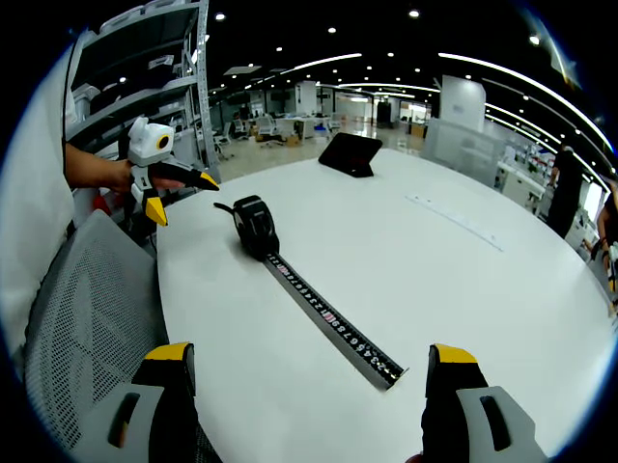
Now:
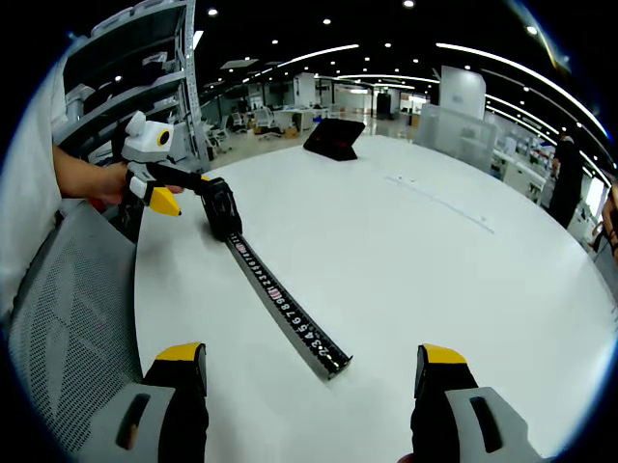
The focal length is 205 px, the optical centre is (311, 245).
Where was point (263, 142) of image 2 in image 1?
[265, 149]
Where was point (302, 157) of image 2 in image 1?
[318, 171]
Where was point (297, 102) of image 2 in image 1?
[299, 110]
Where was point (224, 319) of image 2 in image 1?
[278, 343]
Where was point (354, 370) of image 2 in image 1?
[403, 378]
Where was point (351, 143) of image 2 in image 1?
[369, 160]
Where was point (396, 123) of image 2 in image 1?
[396, 132]
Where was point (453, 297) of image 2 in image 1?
[472, 311]
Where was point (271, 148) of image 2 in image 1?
[274, 156]
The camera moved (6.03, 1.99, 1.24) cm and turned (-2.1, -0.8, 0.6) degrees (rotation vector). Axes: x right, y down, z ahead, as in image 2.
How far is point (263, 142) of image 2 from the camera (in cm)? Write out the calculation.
In image 1: (265, 149)
Lens distortion: too large to triangulate
Depth by eye ≈ 355.5 cm
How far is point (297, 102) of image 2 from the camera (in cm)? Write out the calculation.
In image 1: (299, 110)
Lens distortion: too large to triangulate
Depth by eye ≈ 449.1 cm
